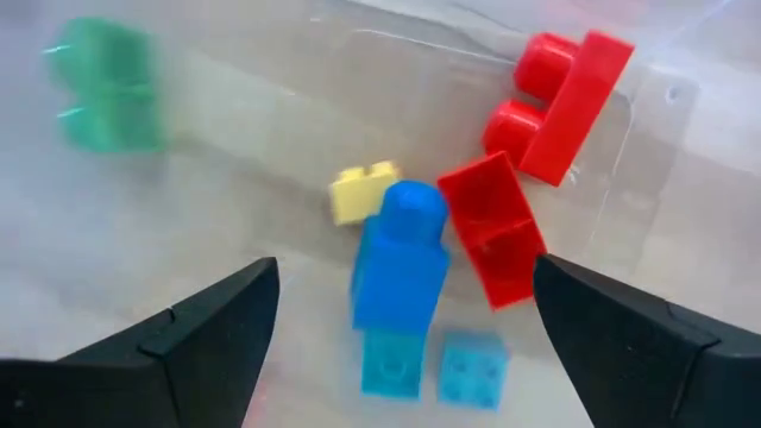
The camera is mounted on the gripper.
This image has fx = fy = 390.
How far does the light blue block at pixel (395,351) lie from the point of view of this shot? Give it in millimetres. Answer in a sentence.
The light blue block at pixel (395,351) lies at roughly 201 mm from the camera.
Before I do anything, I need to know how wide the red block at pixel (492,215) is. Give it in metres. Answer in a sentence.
From the image, the width of the red block at pixel (492,215) is estimated at 0.032 m.
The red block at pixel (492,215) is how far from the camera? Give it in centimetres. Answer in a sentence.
The z-distance from the camera to the red block at pixel (492,215) is 16.9 cm.
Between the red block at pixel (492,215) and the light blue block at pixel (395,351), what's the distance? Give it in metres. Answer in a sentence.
Taking depth into account, the red block at pixel (492,215) and the light blue block at pixel (395,351) are 0.088 m apart.
